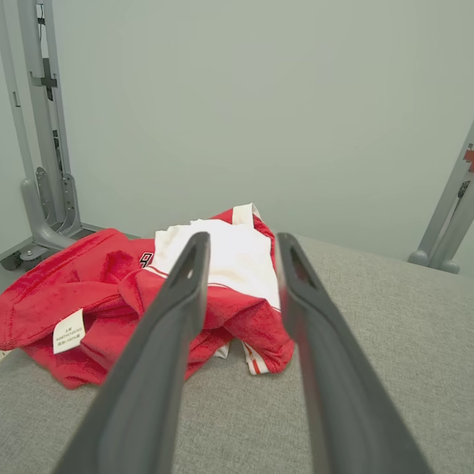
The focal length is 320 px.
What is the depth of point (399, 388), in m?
0.28
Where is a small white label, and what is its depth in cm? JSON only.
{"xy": [68, 331], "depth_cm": 26.8}
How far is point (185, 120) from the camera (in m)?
0.79
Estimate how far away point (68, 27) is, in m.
0.77
